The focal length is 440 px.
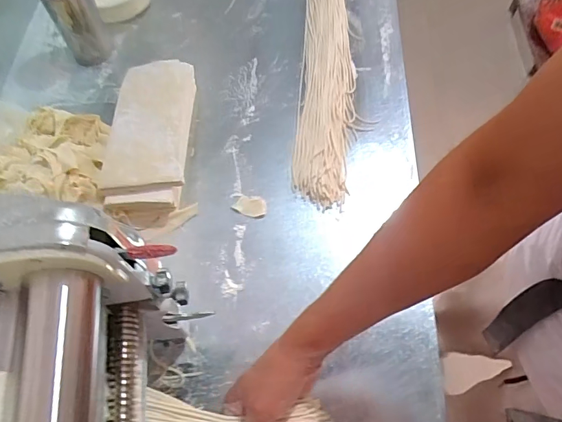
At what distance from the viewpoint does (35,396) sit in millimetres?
302

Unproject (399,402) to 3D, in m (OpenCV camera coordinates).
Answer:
(0.155, 0.252, 0.580)

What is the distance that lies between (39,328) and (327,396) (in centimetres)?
39.8

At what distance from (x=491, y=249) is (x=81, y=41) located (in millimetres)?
831

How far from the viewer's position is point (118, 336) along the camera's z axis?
0.426m

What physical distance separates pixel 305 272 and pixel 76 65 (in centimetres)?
64.5

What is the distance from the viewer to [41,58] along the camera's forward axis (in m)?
0.873

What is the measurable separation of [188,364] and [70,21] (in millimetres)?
661

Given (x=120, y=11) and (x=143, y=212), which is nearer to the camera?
(x=143, y=212)

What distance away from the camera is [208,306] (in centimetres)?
64.0

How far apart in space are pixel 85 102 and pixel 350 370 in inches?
27.25

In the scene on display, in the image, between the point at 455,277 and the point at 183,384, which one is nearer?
the point at 455,277

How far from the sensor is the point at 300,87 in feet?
2.810

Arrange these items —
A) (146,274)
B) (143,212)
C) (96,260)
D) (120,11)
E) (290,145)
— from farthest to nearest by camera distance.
1. (120,11)
2. (290,145)
3. (143,212)
4. (146,274)
5. (96,260)

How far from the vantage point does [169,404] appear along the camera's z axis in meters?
0.447

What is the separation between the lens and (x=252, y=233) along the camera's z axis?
2.308 feet

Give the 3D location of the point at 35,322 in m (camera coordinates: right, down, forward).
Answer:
(-0.179, 0.081, 0.309)

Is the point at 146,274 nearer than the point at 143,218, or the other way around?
the point at 146,274

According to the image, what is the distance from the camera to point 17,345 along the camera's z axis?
1.015ft

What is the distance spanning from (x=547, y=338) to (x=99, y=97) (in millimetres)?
820

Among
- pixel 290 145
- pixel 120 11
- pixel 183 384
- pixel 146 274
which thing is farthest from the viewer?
pixel 120 11

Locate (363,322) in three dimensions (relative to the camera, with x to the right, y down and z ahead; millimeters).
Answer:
(83, 113, 445)

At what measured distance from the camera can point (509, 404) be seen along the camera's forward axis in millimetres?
562
